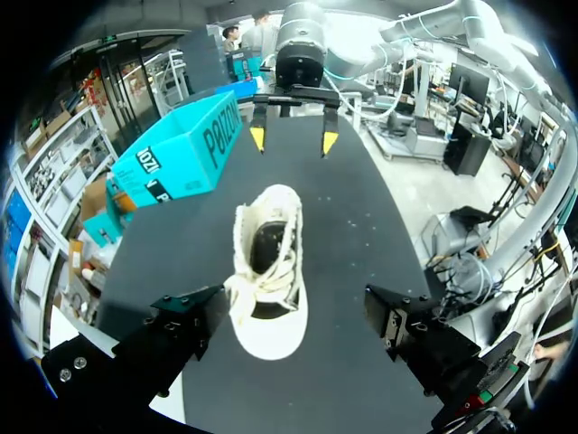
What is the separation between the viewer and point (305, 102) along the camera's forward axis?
259 mm

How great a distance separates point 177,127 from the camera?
0.610m

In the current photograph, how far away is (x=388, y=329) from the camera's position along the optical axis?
0.227ft

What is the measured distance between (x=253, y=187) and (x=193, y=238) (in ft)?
0.549

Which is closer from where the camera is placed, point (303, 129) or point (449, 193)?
point (303, 129)

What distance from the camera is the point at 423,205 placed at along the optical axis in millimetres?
1314

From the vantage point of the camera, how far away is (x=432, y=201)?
1.342 meters

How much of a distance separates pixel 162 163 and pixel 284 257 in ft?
1.147

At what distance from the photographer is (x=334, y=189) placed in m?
0.386

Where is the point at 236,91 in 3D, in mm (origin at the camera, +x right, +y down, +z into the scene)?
(-442, -994, 1159)

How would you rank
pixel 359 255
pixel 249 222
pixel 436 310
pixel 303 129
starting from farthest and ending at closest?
pixel 303 129 > pixel 359 255 > pixel 249 222 > pixel 436 310

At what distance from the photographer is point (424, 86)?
125.5cm

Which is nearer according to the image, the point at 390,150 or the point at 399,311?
the point at 399,311

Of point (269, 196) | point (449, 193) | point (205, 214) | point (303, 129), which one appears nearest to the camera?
point (269, 196)

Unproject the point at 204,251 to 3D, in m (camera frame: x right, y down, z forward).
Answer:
(-0.160, 0.052, 0.312)

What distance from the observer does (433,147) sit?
1516 millimetres

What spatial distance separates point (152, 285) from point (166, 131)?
589 millimetres

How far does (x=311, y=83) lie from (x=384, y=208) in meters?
0.261

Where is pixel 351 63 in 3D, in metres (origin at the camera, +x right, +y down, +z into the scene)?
(0.122, -0.336, 0.287)

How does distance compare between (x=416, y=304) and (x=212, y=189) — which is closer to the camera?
(x=416, y=304)

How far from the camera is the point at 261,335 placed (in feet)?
0.613

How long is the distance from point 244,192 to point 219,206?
6.3 centimetres

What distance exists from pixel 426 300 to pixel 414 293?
221mm
